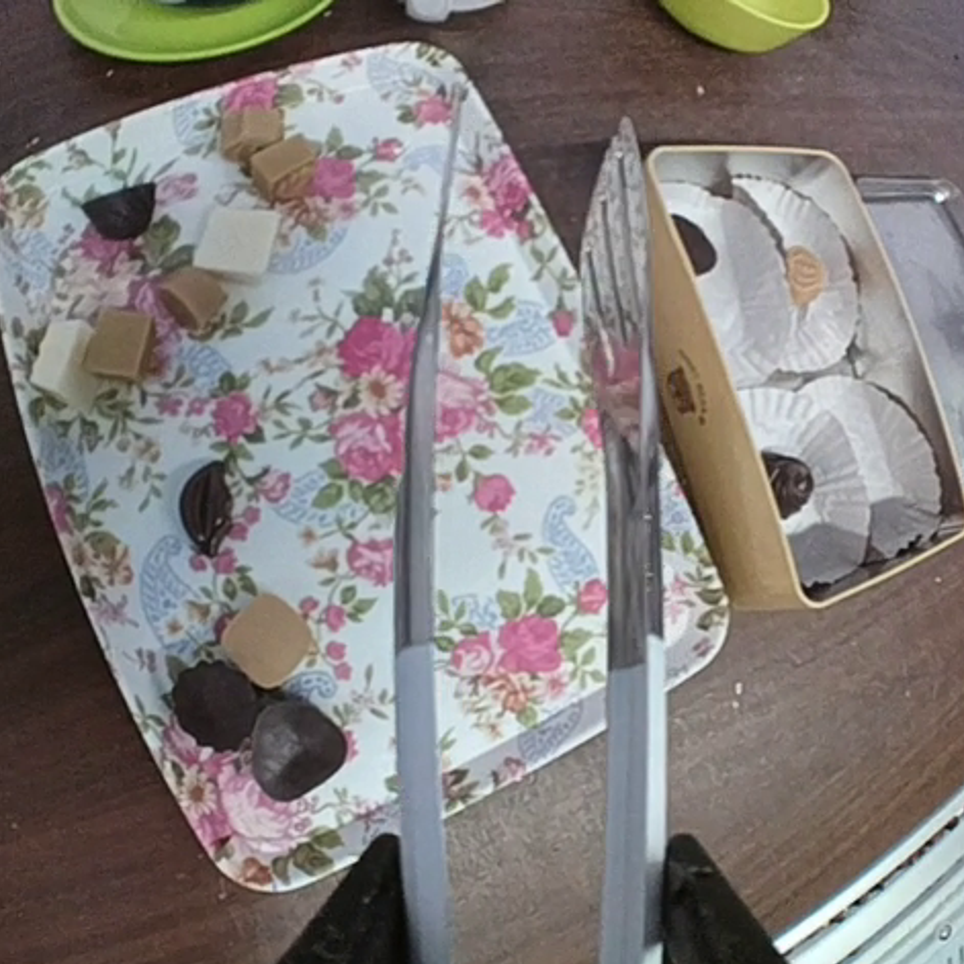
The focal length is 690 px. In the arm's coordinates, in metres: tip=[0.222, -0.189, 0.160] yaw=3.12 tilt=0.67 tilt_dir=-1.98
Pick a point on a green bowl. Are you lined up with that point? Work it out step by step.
Green bowl: at (741, 25)
Where the gripper would land if lowered vertically: (411, 732)
Offset right in the picture ≈ 0.146 m
Offset up in the picture ≈ 0.342 m
Picture right, in the arm's axes = (cos(yaw), sin(yaw)) = (cos(3.12), sin(3.12)) = (-1.000, 0.022)
Picture up, in the arm's axes = (-sin(yaw), cos(yaw)) = (-0.022, -1.000)
Move = offset right × picture right + offset up × picture up = 0.146 × (-1.000, 0.022) + 0.342 × (-0.022, -1.000) = (-0.154, -0.339) m
Goal = tip + move = (0.222, -0.189) + (-0.154, -0.339) = (0.068, -0.528) m
Distance to move = √((-0.154)² + (-0.339)²) = 0.372 m
Lined up (within 0.02 m)? 0.372 ≥ 0.02, so no
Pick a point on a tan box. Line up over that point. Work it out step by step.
Tan box: at (715, 451)
Where the gripper would land if lowered vertically: (411, 732)
Offset right in the picture ≈ 0.109 m
Offset up in the picture ≈ 0.104 m
Picture right, in the arm's axes = (cos(yaw), sin(yaw)) = (cos(3.12), sin(3.12)) = (-1.000, 0.022)
Picture up, in the arm's axes = (-sin(yaw), cos(yaw)) = (-0.022, -1.000)
Move = offset right × picture right + offset up × picture up = 0.109 × (-1.000, 0.022) + 0.104 × (-0.022, -1.000) = (-0.111, -0.102) m
Goal = tip + move = (0.222, -0.189) + (-0.111, -0.102) = (0.111, -0.291) m
Distance to move = √((-0.111)² + (-0.102)²) = 0.151 m
Lined up to begin with (within 0.02 m)? 0.151 ≥ 0.02, so no
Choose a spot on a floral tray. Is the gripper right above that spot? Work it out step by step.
Floral tray: at (291, 393)
Where the gripper would land if lowered vertically: (411, 732)
Offset right in the picture ≈ -0.048 m
Offset up in the picture ≈ 0.118 m
Picture right, in the arm's axes = (cos(yaw), sin(yaw)) = (cos(3.12), sin(3.12)) = (-1.000, 0.022)
Picture up, in the arm's axes = (-sin(yaw), cos(yaw)) = (-0.022, -1.000)
Move = offset right × picture right + offset up × picture up = -0.048 × (-1.000, 0.022) + 0.118 × (-0.022, -1.000) = (0.045, -0.119) m
Goal = tip + move = (0.222, -0.189) + (0.045, -0.119) = (0.267, -0.308) m
Distance to move = √(0.045² + (-0.119)²) = 0.127 m
Lined up (within 0.02 m)? 0.127 ≥ 0.02, so no
